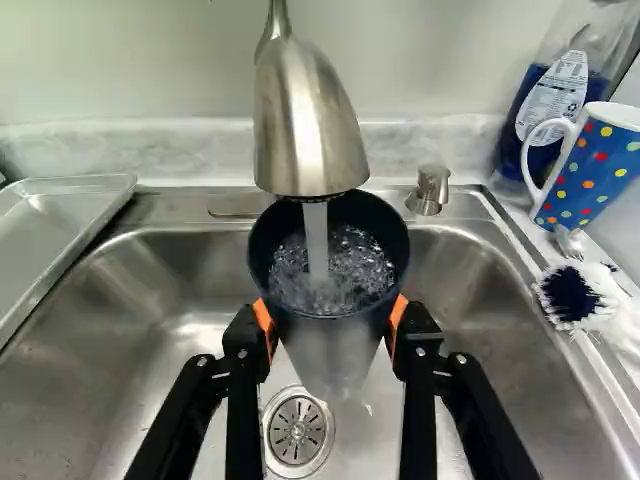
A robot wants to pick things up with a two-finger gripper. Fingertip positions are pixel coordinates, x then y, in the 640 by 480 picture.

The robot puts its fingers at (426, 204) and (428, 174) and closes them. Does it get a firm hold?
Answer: Yes

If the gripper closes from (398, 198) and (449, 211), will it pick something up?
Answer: No

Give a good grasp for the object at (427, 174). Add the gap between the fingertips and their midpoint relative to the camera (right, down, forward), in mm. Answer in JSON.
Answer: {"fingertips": [[402, 188], [455, 188]], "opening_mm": 77, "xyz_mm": [142, -89, 343]}

